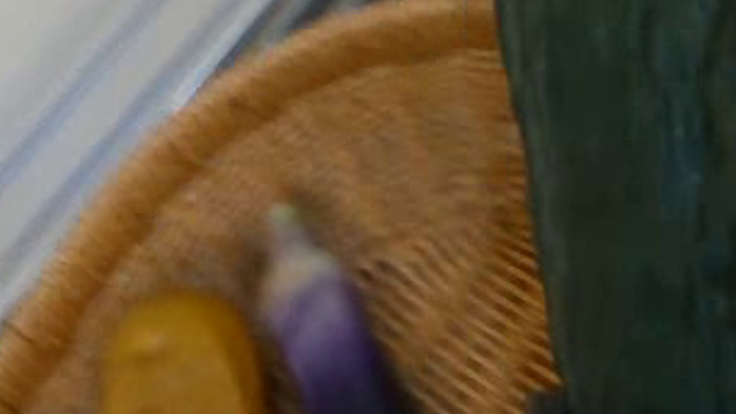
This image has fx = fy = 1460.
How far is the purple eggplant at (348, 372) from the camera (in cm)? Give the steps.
Actual size ≈ 2.9 cm
Edge pixels: (298, 398), (383, 355)
Apparent size = √((383 - 298)² + (398 - 355)²) = 95 px
Depth = focal length · actual size / apparent size = 1460 · 2.9 / 95 = 44.6 cm
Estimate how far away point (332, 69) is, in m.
0.453
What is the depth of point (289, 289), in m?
0.454
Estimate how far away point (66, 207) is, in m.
0.570
